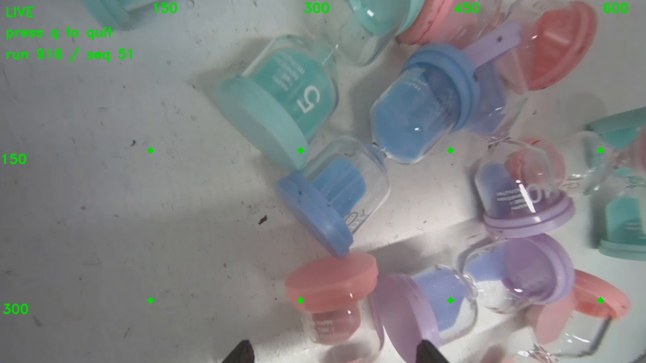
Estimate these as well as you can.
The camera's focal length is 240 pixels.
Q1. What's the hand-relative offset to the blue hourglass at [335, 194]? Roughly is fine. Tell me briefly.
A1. You'd move 1 centimetre right, 4 centimetres up and 3 centimetres forward.

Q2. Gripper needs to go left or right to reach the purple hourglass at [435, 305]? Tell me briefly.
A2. Right for the purple hourglass at [435, 305].

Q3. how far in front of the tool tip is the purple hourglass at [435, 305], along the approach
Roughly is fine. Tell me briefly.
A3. 2 centimetres in the pointing direction.

